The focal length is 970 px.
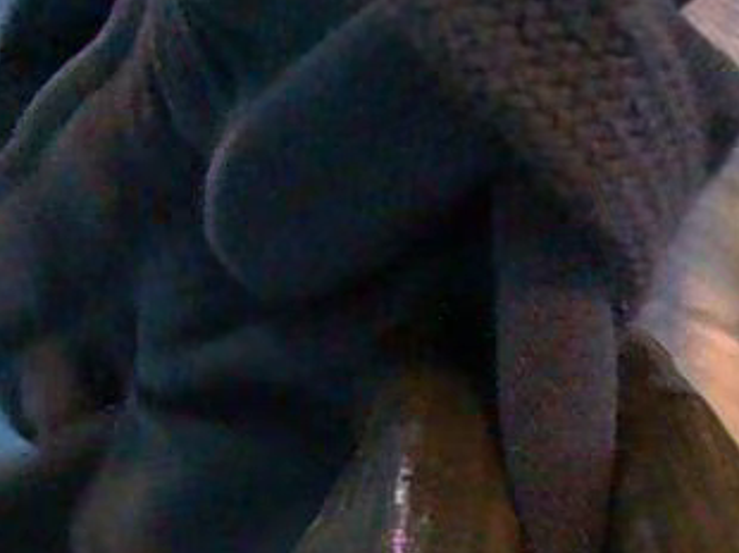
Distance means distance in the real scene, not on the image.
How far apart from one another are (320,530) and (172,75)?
0.060m

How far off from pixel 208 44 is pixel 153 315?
3.7 cm

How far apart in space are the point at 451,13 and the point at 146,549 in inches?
3.70

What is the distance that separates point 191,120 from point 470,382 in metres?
0.050

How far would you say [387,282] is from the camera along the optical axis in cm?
8.9

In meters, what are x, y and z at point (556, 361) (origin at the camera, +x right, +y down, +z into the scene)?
(0.013, 0.006, 0.067)

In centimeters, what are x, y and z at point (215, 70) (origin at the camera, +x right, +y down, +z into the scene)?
(-1.5, -2.1, 10.2)

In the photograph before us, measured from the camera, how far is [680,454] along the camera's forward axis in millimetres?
66

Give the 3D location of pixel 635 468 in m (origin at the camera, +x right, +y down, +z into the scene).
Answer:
(0.019, 0.014, 0.067)

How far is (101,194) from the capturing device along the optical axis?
0.409 feet

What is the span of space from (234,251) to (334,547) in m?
0.039

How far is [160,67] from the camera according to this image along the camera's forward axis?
108mm

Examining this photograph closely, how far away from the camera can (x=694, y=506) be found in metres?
0.062

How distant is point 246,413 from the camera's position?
114 millimetres

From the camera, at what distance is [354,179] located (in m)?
0.080

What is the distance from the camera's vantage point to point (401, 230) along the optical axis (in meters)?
0.081

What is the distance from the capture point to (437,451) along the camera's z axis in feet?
0.214

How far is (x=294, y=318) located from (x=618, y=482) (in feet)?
0.145
